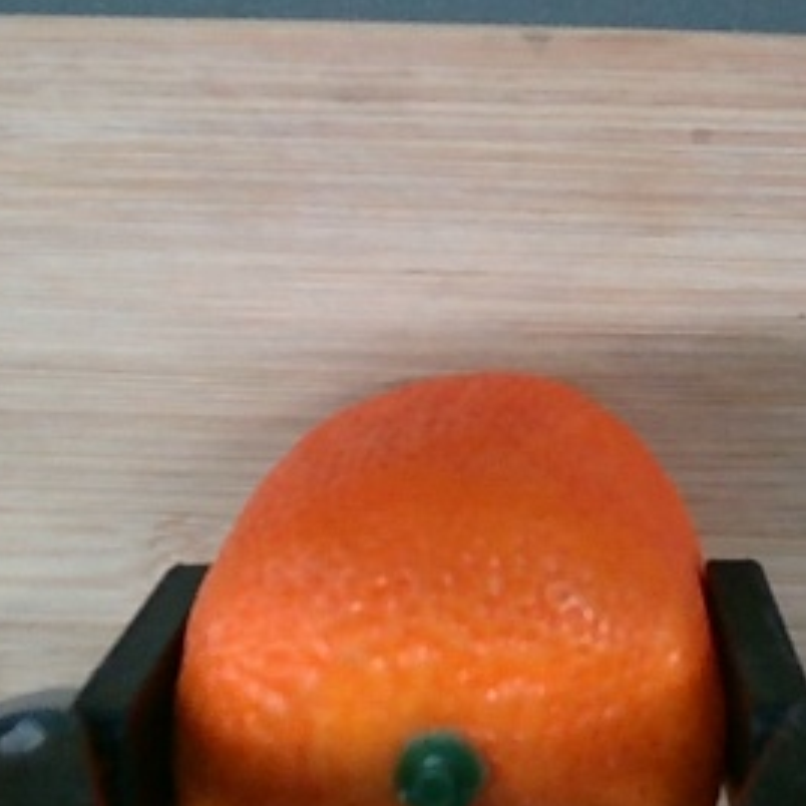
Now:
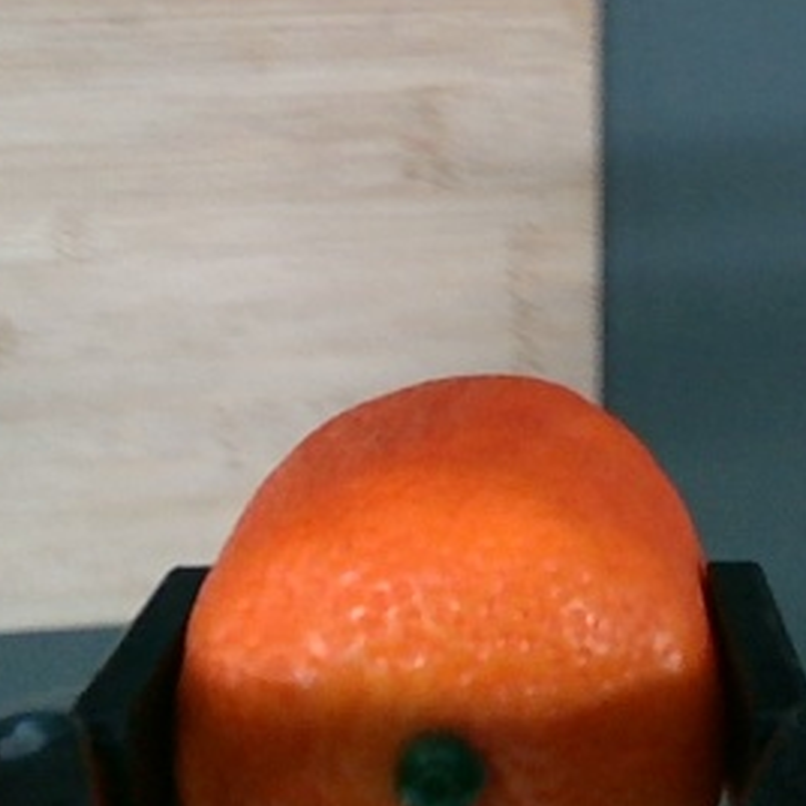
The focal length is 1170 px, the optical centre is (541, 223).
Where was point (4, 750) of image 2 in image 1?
on the gripper
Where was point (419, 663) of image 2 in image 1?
moved
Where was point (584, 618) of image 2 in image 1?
moved
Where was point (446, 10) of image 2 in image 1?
out of view
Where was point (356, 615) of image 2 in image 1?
moved
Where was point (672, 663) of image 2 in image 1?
moved
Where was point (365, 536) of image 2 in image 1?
moved
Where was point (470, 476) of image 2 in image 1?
moved
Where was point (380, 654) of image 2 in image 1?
moved
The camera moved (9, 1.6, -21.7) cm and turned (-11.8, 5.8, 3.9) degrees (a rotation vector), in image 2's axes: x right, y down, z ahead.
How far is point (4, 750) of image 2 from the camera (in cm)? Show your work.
Match in image 1: it moves with the camera, so can't triangulate
Depth by eye ≈ 11.0 cm
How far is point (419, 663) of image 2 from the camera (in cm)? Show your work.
Match in image 1: it moved, so can't triangulate
Depth by eye ≈ 11.9 cm
